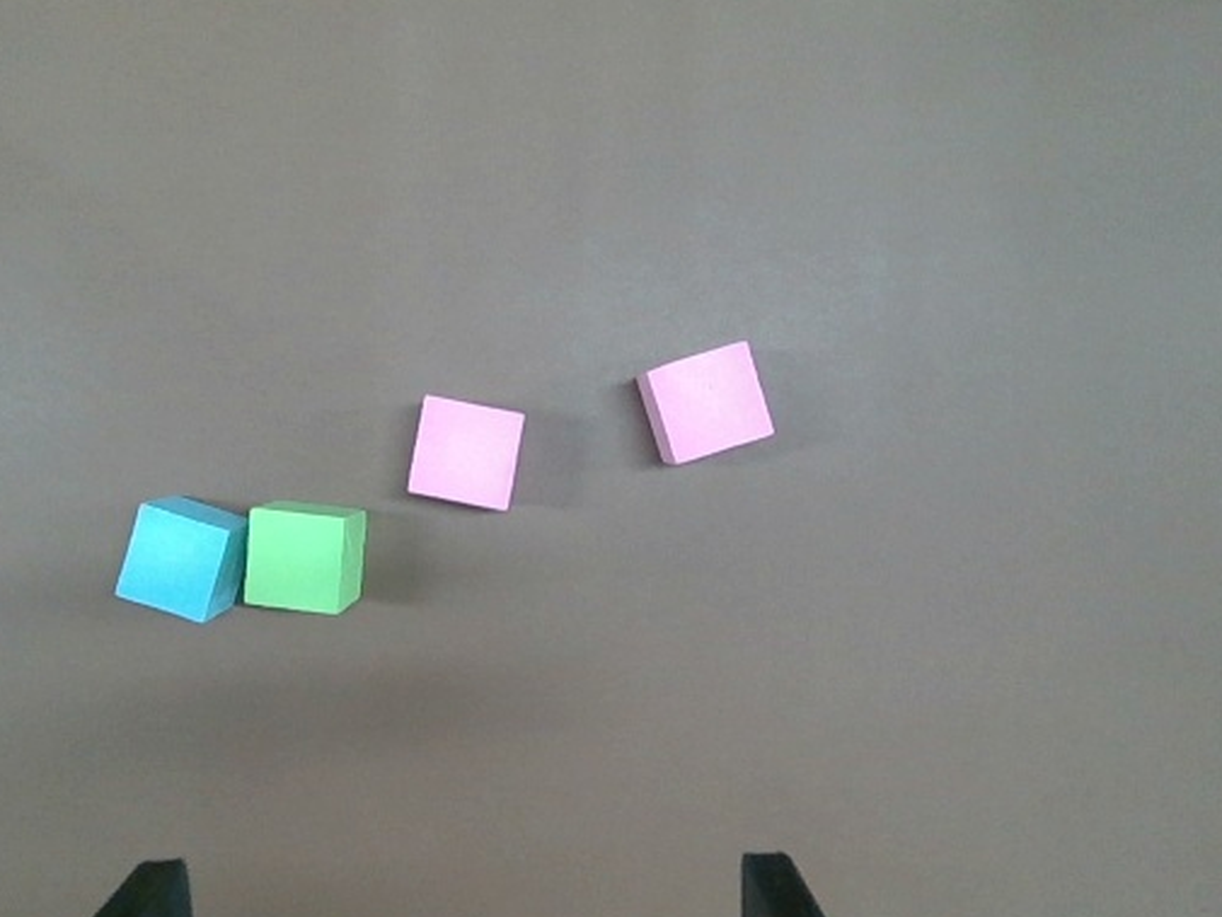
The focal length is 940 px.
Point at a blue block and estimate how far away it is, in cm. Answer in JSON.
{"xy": [182, 567], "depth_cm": 57.5}
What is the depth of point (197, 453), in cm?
62.8
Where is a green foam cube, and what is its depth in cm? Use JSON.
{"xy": [301, 548], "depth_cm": 56.9}
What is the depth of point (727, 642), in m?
0.634
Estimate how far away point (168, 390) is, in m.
0.624
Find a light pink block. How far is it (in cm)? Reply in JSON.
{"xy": [468, 441], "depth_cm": 56.6}
